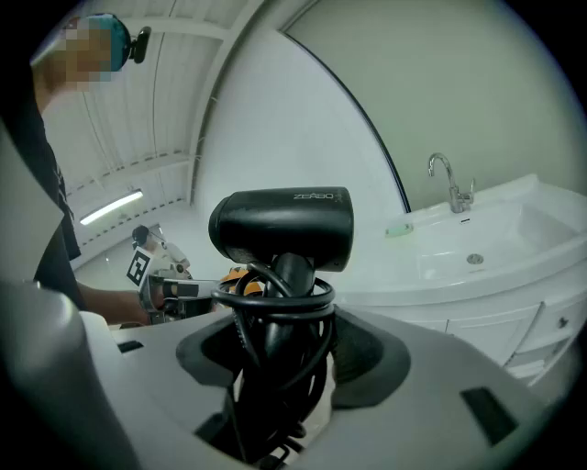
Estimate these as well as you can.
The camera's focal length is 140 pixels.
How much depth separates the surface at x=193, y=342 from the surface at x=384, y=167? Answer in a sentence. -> The camera's distance to the surface at x=384, y=167 is greater than its distance to the surface at x=193, y=342 by 50.6 centimetres.
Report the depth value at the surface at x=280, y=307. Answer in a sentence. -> From the viewpoint of this photo, the surface at x=280, y=307 is 7.6 centimetres away.
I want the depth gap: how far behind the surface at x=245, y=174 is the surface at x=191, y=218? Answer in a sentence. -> Relative to the camera, the surface at x=191, y=218 is deeper than the surface at x=245, y=174 by 169.5 centimetres.
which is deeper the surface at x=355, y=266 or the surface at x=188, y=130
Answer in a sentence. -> Between the surface at x=355, y=266 and the surface at x=188, y=130, the object deeper in the scene is the surface at x=188, y=130.
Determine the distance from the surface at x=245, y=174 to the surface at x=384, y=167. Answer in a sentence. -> The estimated distance from the surface at x=384, y=167 to the surface at x=245, y=174 is 117.1 centimetres.
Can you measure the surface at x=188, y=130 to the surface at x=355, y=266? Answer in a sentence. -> The distance of the surface at x=188, y=130 from the surface at x=355, y=266 is about 248.6 centimetres.
